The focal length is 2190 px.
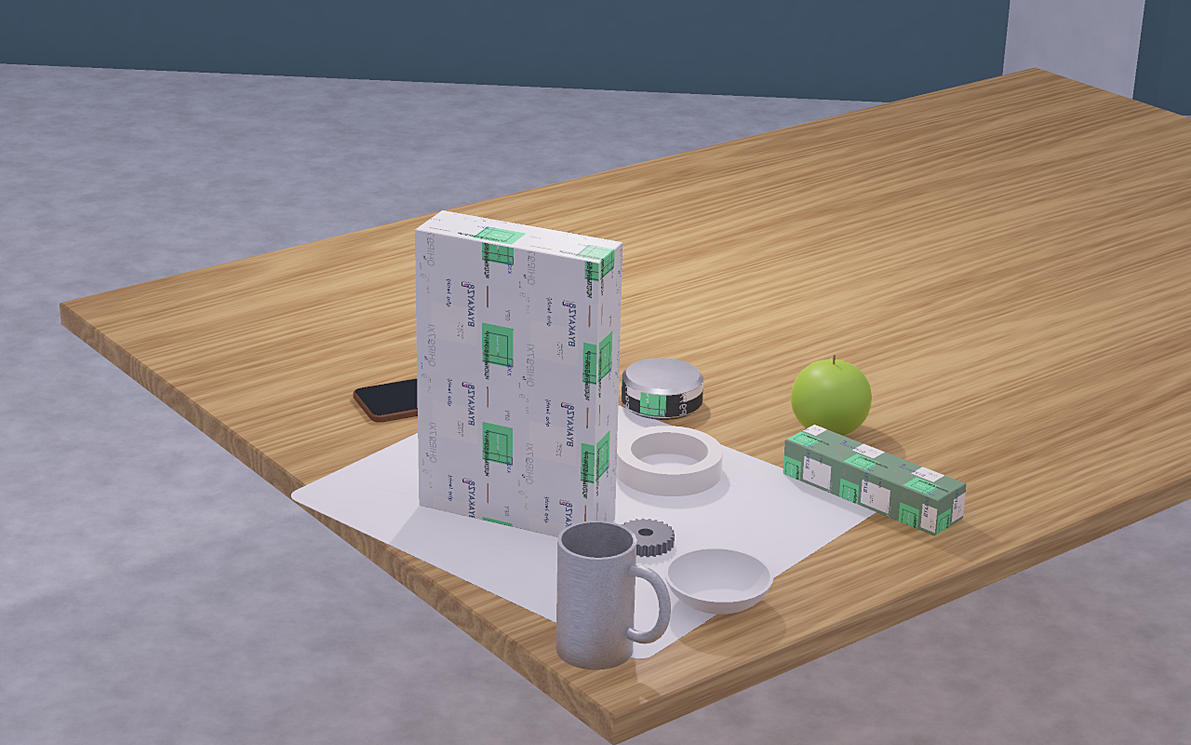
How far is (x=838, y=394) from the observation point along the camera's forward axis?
2.184 metres

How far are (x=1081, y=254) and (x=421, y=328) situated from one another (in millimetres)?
1038

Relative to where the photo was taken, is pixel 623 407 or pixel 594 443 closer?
pixel 594 443

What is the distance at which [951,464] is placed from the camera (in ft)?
7.148

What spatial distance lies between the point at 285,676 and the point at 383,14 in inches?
104.09

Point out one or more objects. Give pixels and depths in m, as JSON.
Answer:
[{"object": "can", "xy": [662, 388], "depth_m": 2.241}]

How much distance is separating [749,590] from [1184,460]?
21.11 inches

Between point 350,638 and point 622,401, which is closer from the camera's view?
point 622,401

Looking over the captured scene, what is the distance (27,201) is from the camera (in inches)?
177.93

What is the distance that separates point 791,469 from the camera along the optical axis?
7.025 ft

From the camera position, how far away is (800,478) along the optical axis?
2136 mm

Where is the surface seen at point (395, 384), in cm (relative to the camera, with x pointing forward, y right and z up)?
(230.0, -21.0, -1.2)

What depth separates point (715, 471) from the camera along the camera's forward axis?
212.1 cm

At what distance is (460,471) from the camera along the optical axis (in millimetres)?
2042

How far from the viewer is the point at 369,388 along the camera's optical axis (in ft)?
7.509

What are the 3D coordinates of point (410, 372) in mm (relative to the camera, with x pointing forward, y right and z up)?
(2347, -198, -1)

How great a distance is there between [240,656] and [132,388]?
886 mm

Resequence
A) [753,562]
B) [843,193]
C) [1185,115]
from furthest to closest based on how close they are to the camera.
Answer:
[1185,115], [843,193], [753,562]
